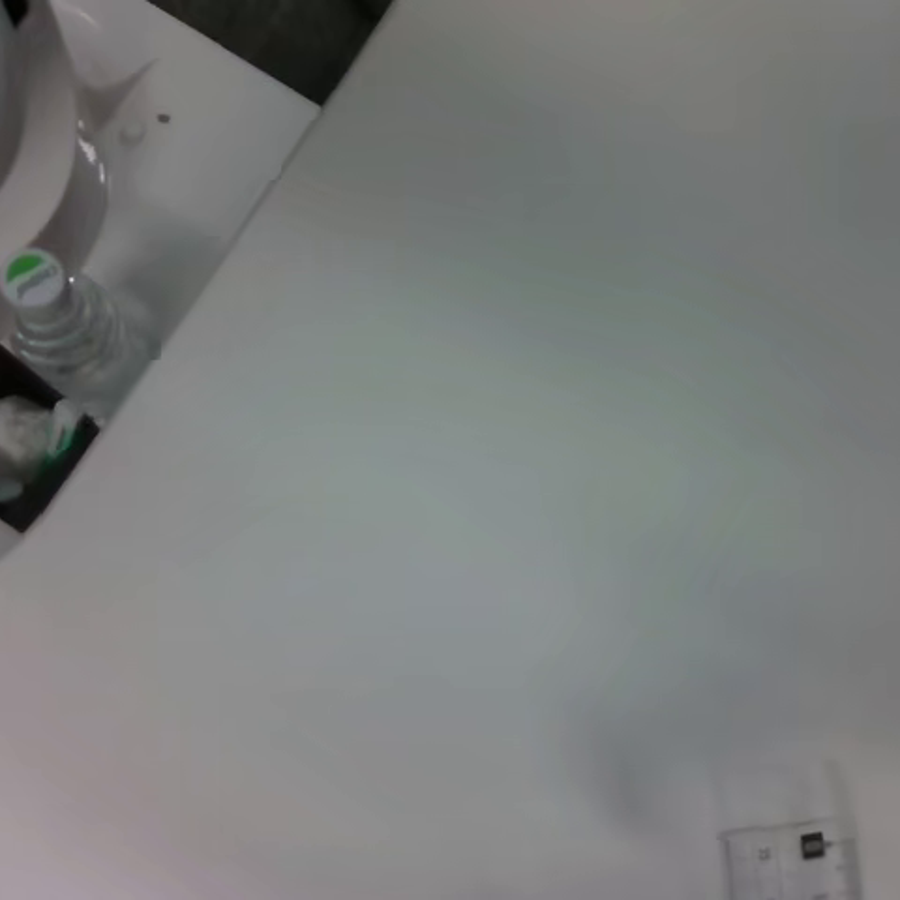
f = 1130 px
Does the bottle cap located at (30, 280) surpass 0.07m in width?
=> no
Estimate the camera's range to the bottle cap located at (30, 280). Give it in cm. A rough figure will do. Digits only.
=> 57
